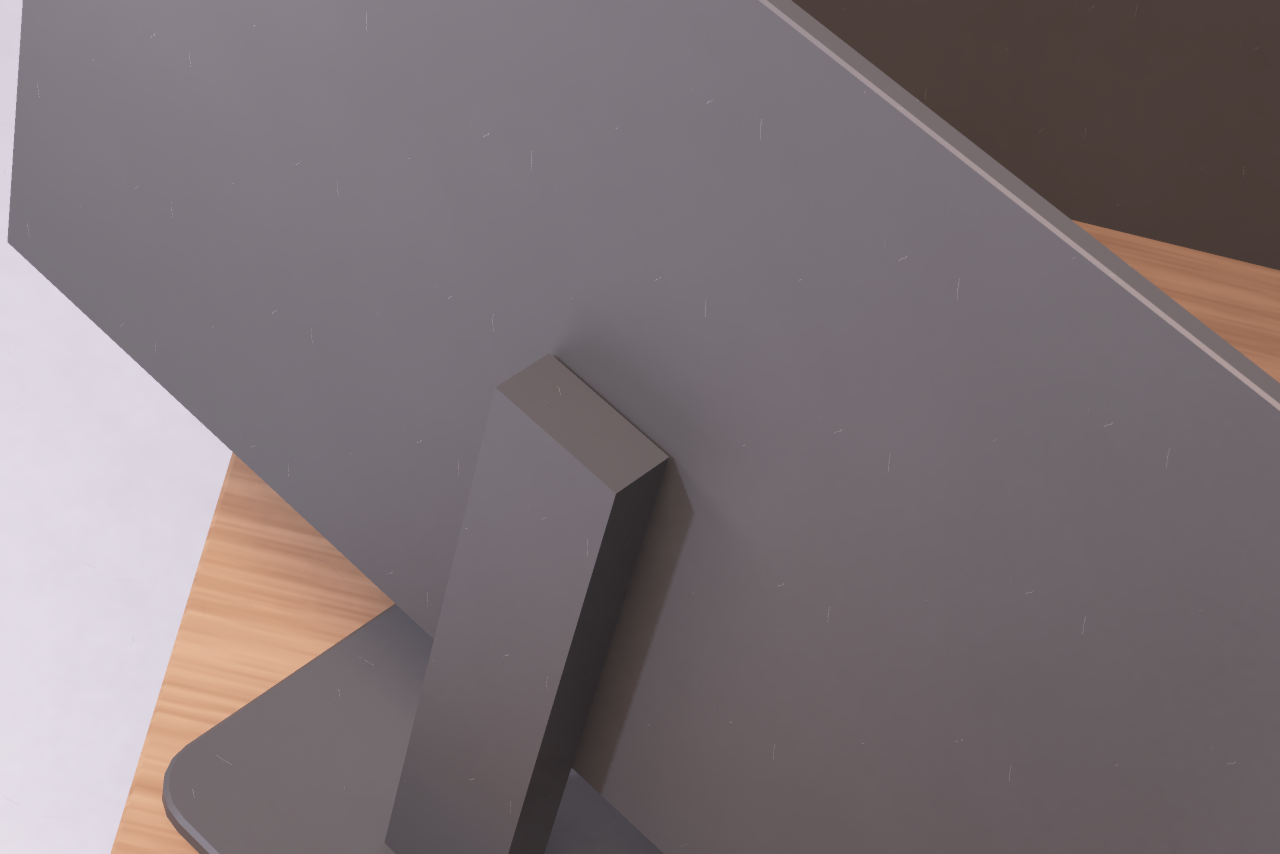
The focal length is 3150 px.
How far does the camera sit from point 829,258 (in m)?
0.912

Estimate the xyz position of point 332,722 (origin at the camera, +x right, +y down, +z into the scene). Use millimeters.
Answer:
(-122, 117, 1247)

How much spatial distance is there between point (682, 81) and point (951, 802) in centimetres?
24.7

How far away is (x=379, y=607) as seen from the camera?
1.301 metres

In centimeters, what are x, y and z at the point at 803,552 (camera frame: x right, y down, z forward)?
(5.1, 3.9, 98.7)

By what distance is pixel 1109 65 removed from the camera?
1.460 m

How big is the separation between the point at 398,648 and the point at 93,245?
0.206m

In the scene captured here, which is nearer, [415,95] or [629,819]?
[415,95]

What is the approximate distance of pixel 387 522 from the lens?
3.787 feet

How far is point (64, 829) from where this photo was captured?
2197 millimetres

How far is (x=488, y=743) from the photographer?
1125mm

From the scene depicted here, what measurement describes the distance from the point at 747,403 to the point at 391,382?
182mm

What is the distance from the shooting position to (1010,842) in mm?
983

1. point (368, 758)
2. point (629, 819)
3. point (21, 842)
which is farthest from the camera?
point (21, 842)

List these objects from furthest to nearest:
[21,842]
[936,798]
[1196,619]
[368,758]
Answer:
[21,842] → [368,758] → [936,798] → [1196,619]

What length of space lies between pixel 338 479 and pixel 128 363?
135.1cm

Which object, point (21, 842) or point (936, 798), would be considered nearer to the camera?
point (936, 798)

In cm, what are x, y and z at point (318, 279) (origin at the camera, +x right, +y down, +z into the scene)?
(-11.3, -5.2, 110.9)

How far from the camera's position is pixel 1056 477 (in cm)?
88.9

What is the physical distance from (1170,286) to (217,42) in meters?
0.595

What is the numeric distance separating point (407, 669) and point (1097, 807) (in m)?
0.400

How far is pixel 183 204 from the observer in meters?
1.149
